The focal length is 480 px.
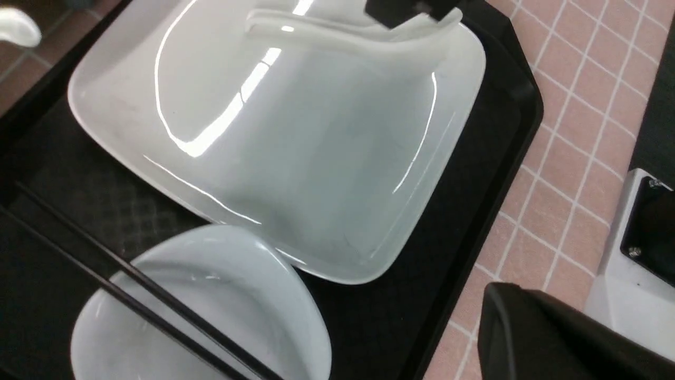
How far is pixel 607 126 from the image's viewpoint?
0.422 meters

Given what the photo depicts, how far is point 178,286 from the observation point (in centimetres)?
28.1

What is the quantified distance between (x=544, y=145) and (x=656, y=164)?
0.117 m

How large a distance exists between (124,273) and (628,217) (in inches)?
15.31

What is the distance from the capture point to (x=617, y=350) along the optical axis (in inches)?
2.93

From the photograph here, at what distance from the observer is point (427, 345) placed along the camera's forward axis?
1.048ft

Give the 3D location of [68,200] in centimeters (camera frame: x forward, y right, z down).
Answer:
(28.1, -15.9, 0.3)

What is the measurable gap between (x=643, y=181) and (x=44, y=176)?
1.501 feet

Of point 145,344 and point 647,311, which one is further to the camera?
point 647,311

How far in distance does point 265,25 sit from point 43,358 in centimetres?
25.4

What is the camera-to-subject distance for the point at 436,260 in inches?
13.50

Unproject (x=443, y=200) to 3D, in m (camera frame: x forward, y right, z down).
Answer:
(0.358, 0.078, 0.003)

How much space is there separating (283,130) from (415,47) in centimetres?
13.0

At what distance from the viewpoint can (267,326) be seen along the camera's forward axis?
0.290m

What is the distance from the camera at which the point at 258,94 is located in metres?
0.333

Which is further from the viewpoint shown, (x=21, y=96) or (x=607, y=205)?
(x=607, y=205)

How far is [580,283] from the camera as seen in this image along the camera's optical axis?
37.5cm

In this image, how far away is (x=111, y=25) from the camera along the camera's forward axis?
30.2 centimetres

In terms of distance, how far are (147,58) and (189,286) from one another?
15.1cm

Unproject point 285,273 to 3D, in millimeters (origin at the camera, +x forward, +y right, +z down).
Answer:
(291, -33, 47)
